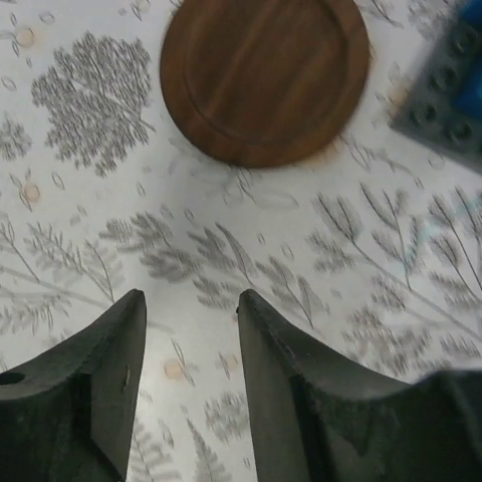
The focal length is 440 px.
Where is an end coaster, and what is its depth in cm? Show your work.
Position in the image: (265, 59)
Opposite edges: (162, 83), (365, 83)
Apparent size = 365 - 162 = 203 px
Actual size ~ 8.8 cm
Depth = focal length * actual size / apparent size = 440 * 8.8 / 203 = 19.1 cm
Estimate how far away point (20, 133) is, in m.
0.205
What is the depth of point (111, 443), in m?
0.084
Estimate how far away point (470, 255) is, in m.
0.190
